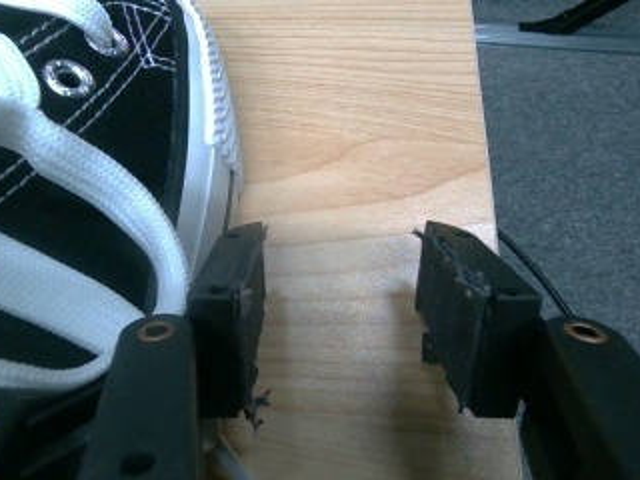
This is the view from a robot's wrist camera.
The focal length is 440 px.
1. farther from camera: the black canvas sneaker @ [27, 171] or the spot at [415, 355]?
Farther: the spot at [415, 355]
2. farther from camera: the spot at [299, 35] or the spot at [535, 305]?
Farther: the spot at [299, 35]
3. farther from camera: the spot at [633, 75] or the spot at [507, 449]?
Farther: the spot at [633, 75]
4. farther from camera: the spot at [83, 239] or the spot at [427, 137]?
Farther: the spot at [427, 137]
